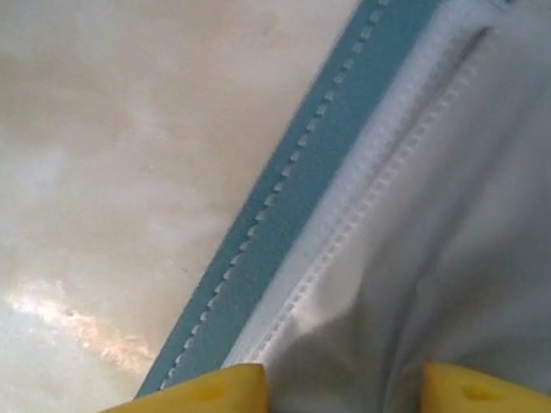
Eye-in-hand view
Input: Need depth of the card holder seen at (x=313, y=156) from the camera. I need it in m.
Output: 0.101 m
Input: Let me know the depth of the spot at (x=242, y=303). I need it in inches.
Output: 4.1 in
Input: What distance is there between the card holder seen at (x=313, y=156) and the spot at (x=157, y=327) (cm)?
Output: 4.2 cm
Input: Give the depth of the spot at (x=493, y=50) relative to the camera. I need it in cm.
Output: 8.1 cm
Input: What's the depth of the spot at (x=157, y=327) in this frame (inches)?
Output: 4.3 in
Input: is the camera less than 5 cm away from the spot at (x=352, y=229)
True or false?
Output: False
